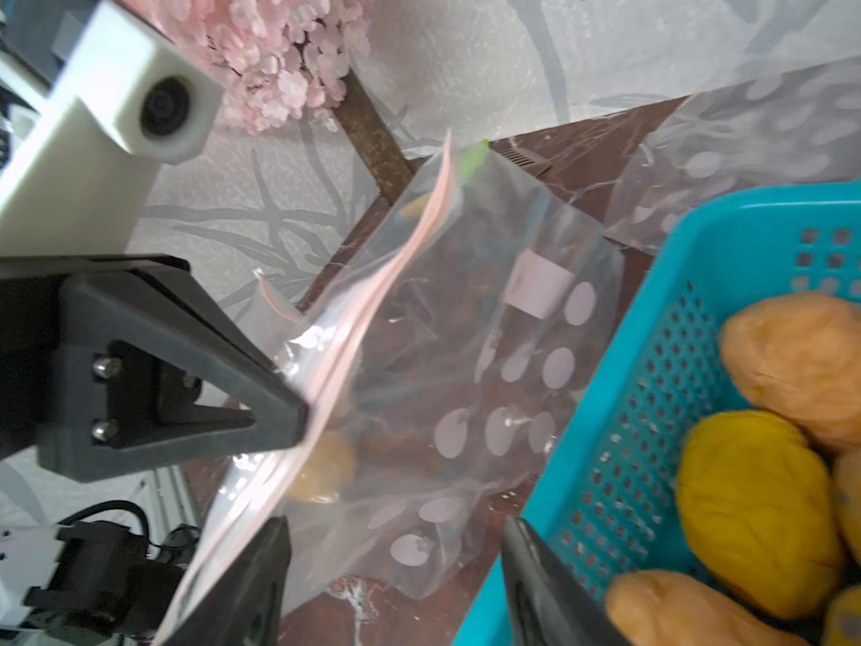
The fingertips will meet the teal basket @ (x=757, y=223) after a gripper-frame move of 0.196 m right, 0.047 m up and 0.137 m forward.
